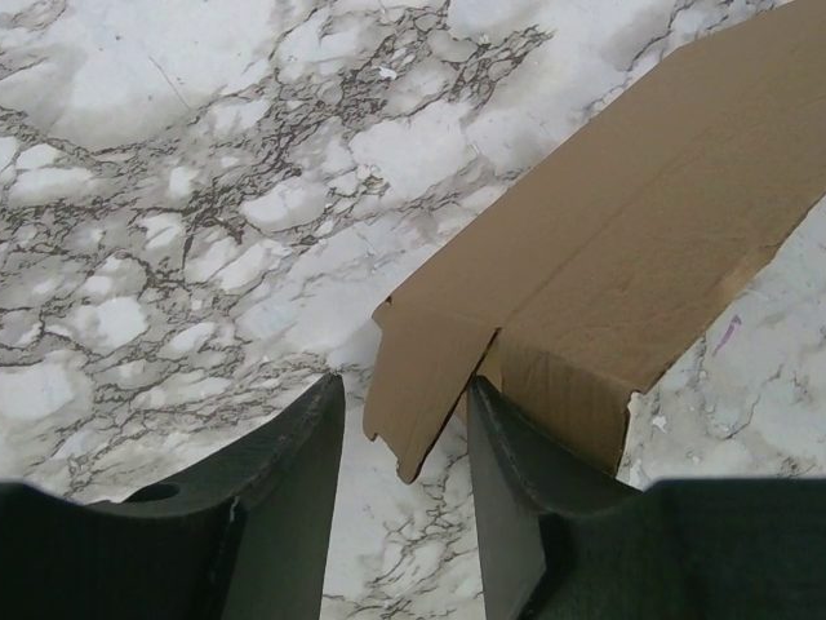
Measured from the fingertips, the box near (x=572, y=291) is 0.051 meters away.
